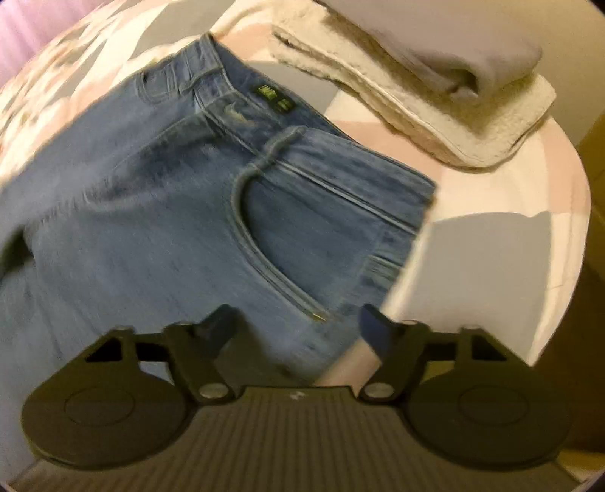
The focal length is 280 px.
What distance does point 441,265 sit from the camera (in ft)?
0.55

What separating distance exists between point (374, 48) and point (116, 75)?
0.40 m

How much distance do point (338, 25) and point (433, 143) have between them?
18.1 cm

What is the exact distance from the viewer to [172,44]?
1.057ft

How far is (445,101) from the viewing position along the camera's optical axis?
185 mm

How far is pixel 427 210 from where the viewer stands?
0.628ft

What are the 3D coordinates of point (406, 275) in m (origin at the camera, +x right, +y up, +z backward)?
(0.071, -0.021, -0.174)

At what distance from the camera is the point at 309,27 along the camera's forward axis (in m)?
0.26

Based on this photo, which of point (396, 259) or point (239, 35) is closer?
point (396, 259)

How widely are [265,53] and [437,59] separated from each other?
222 millimetres

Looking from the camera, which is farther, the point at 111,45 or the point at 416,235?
the point at 111,45

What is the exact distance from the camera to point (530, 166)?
19.4 centimetres

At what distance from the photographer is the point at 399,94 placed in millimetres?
199

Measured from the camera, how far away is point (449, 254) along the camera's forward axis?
17.1 centimetres

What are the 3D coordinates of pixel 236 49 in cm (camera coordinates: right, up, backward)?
(-8.4, 26.4, -30.9)

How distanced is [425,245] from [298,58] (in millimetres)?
253

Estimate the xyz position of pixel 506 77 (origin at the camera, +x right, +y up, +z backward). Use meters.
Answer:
(0.163, 0.130, -0.144)

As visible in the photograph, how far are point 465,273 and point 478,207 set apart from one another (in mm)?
58

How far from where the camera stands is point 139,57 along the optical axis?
326 millimetres

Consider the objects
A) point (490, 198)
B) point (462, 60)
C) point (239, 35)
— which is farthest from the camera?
point (239, 35)

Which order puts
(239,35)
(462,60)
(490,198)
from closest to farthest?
(462,60) → (490,198) → (239,35)

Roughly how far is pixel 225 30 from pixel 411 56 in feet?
1.02

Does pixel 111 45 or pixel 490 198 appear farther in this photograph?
pixel 111 45
